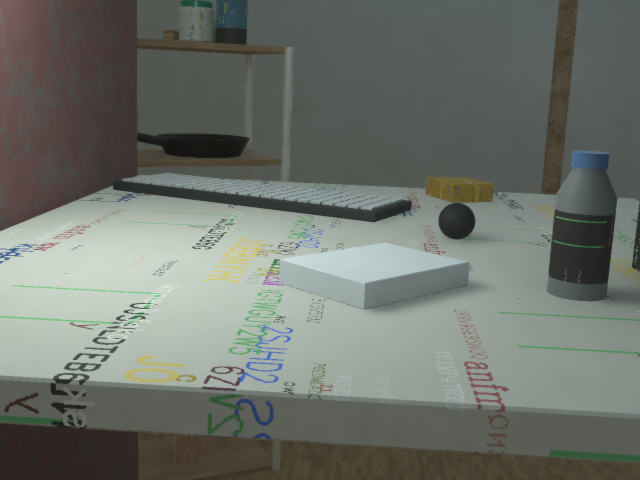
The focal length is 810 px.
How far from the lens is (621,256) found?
0.891 m

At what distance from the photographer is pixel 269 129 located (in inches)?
186.80

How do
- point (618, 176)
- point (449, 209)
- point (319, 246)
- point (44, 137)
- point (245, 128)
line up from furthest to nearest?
point (618, 176)
point (245, 128)
point (44, 137)
point (449, 209)
point (319, 246)

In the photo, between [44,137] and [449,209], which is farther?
[44,137]

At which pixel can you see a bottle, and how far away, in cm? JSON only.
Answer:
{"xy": [583, 230], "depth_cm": 68.4}

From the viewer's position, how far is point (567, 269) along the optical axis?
2.281 feet

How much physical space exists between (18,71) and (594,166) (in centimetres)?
64.1

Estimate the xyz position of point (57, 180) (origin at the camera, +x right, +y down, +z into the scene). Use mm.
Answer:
(-345, -78, 1065)

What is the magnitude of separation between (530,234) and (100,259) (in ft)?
1.717

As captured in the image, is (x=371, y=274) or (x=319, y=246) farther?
(x=319, y=246)

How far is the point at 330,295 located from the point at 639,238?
0.353 m

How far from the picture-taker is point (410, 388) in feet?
1.572

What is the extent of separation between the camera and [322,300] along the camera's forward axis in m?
0.663

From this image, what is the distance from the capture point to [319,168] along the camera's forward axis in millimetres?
4685

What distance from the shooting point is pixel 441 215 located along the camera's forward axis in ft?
3.083

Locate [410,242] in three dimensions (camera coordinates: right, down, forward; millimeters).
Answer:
(103, 3, 920)

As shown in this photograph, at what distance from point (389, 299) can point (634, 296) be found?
9.05 inches

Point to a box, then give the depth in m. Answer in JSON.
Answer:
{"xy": [459, 189], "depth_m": 1.247}

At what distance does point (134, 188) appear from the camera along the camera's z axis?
3.977 feet
